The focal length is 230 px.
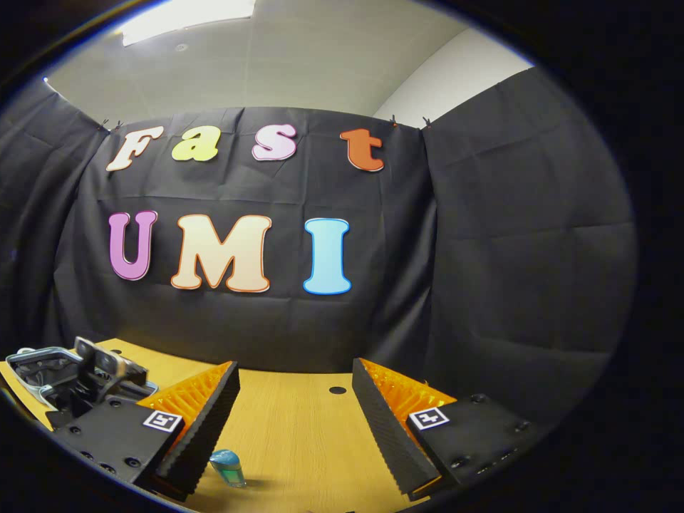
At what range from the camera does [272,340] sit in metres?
0.72

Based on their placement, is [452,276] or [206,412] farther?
[452,276]

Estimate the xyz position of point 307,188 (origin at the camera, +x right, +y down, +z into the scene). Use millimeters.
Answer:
(-130, -310, 866)

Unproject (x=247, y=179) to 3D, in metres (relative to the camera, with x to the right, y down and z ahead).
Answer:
(-0.366, -0.360, 0.809)

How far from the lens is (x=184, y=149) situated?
748 millimetres

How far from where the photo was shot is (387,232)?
0.92 metres

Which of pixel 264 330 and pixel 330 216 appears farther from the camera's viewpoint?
pixel 330 216

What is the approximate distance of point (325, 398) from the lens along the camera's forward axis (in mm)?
575

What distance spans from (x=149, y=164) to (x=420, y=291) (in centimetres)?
140.9

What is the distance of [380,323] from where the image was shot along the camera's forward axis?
2.892ft

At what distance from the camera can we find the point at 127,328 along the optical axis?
58.2 cm

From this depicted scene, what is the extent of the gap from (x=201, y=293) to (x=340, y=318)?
514 mm

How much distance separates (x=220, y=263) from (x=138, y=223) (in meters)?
0.43

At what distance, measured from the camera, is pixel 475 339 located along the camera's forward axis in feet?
2.27

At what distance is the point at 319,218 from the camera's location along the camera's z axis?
852 millimetres

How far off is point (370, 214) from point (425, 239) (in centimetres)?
29.3

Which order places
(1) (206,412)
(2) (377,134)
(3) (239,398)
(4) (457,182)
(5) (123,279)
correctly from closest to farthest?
(1) (206,412), (3) (239,398), (5) (123,279), (4) (457,182), (2) (377,134)

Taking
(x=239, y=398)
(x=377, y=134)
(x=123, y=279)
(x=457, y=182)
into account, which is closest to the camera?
(x=239, y=398)

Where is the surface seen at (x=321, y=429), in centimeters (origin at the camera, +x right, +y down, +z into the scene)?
(-2.1, 48.6, 40.7)

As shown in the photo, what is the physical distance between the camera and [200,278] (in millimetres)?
688

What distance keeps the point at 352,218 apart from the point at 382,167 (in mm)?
353

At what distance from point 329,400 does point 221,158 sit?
3.678 ft

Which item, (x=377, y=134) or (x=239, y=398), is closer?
(x=239, y=398)
